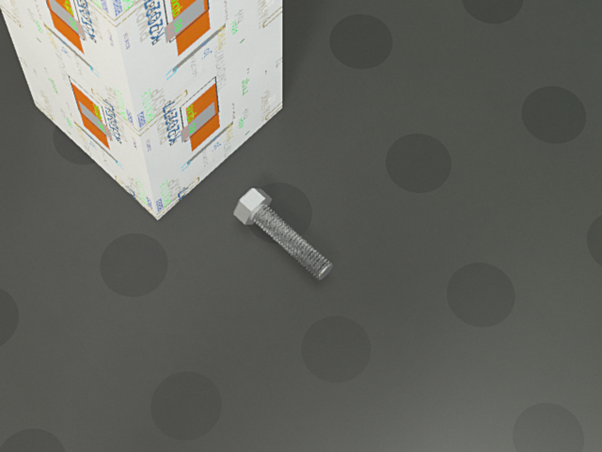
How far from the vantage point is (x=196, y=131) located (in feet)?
1.563

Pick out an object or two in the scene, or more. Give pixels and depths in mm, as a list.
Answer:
- bolt (280,232): 496 mm

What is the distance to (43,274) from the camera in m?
0.499

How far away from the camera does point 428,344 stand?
490 millimetres

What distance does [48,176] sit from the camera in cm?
51.4

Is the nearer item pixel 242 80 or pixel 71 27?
pixel 71 27

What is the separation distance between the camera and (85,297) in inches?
19.51

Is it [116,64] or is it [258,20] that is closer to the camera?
[116,64]

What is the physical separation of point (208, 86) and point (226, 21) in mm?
31

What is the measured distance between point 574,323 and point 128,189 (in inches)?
6.77

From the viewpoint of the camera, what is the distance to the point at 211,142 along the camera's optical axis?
1.622 ft

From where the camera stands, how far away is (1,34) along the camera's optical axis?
53.8 centimetres

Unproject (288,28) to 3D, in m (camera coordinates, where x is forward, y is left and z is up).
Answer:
(0.541, 0.005, 0.079)

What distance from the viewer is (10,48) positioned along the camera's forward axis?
21.09 inches

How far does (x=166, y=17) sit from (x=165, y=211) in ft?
0.397

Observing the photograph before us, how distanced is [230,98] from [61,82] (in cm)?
5.9

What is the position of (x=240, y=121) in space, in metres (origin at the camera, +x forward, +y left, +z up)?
(0.502, 0.022, 0.039)

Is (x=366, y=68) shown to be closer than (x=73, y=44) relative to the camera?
No
